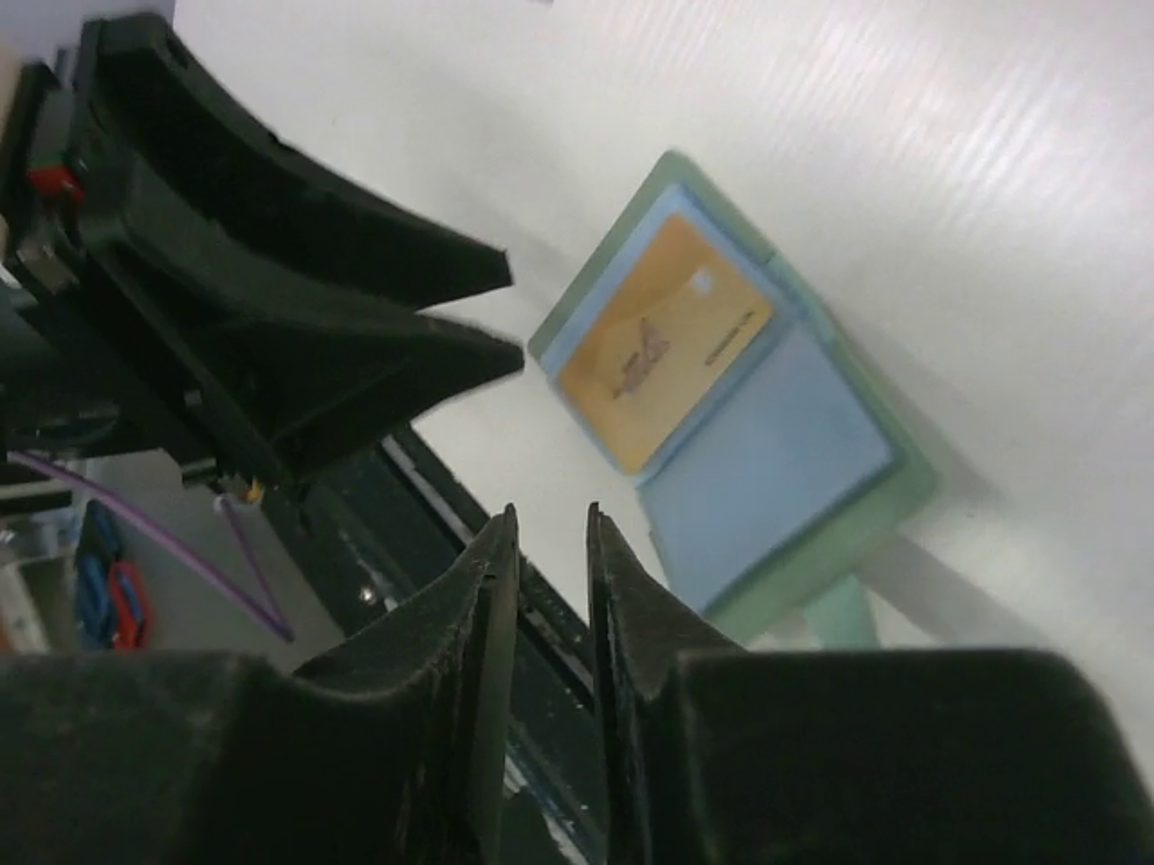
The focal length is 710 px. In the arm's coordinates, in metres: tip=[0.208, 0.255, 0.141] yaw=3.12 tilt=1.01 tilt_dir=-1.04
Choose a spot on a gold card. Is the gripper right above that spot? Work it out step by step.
Gold card: at (678, 319)
Where the gripper would land: (767, 478)
Gap right in the image ≈ -0.038 m
Gap up in the image ≈ 0.053 m
Image right, in the arm's axes = (cos(yaw), sin(yaw)) = (cos(3.12), sin(3.12)) = (-1.000, 0.022)
Image up, in the arm's axes = (-sin(yaw), cos(yaw)) = (-0.022, -1.000)
Move = gap right * image right + gap up * image up = -0.038 * (-1.000, 0.022) + 0.053 * (-0.022, -1.000) = (0.037, -0.054) m
Goal = tip + move = (0.208, 0.255) + (0.037, -0.054) = (0.245, 0.201) m
Distance to move = sqrt(0.037^2 + (-0.054)^2) = 0.065 m
Lined up (within 0.02 m)? 0.065 >= 0.02, so no
